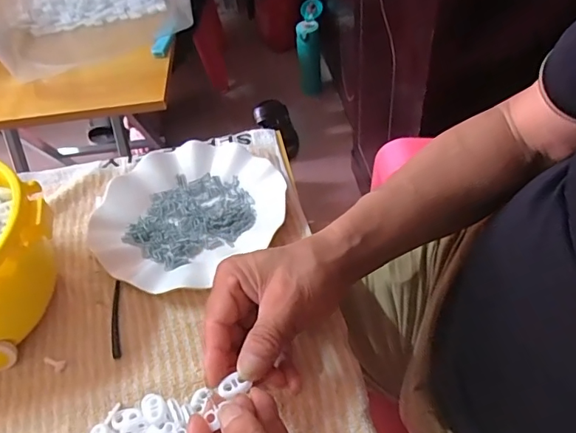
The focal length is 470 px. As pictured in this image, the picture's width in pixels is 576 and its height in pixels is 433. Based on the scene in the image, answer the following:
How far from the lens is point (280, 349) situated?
308mm

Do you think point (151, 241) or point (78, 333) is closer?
point (78, 333)

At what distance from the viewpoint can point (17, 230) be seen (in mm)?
349

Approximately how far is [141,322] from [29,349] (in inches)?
3.69

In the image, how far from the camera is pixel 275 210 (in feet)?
1.502

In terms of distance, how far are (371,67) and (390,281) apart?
53.4 centimetres

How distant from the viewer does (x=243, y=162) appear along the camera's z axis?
50.3 cm

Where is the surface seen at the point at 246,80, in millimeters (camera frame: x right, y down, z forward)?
(-137, -445, 1566)

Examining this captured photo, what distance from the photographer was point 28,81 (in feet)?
2.173

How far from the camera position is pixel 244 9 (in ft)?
6.000

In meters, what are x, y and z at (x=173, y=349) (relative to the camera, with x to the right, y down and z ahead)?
(-0.094, 0.109, 0.387)

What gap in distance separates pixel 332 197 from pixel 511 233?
798 millimetres

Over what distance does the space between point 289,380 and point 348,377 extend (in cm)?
6.2

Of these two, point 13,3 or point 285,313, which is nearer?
point 285,313

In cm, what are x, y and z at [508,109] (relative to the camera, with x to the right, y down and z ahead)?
(19.8, -9.6, 42.9)

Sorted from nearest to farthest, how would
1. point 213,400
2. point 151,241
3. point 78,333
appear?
point 213,400 → point 78,333 → point 151,241

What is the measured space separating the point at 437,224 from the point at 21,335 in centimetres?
36.1

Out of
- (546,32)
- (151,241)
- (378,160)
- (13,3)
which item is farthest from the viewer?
(13,3)

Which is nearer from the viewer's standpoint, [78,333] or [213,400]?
[213,400]

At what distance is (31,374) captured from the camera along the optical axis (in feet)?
1.258

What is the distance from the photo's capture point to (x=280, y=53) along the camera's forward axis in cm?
164.9

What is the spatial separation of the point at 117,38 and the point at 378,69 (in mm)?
457

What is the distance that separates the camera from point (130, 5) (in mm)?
792
